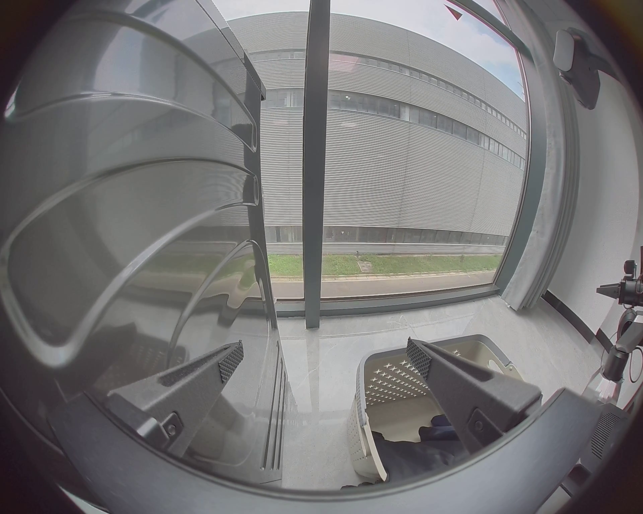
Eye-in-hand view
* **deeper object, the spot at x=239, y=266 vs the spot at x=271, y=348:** The spot at x=271, y=348.
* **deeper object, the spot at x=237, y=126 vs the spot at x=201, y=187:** The spot at x=237, y=126.
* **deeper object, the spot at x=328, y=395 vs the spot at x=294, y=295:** The spot at x=294, y=295.
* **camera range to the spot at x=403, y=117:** 56.1 centimetres.
